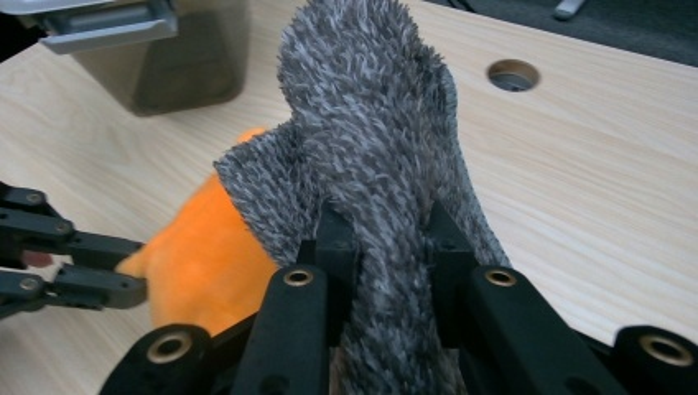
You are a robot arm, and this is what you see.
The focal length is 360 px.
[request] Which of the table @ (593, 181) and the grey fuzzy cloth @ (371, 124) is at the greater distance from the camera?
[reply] table
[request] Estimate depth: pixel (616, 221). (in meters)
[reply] 0.253
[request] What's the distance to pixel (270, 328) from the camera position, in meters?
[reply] 0.057
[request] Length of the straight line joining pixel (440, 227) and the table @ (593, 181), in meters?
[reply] 0.253
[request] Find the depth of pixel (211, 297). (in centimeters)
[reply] 14.5
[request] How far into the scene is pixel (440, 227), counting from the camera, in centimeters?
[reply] 8.3
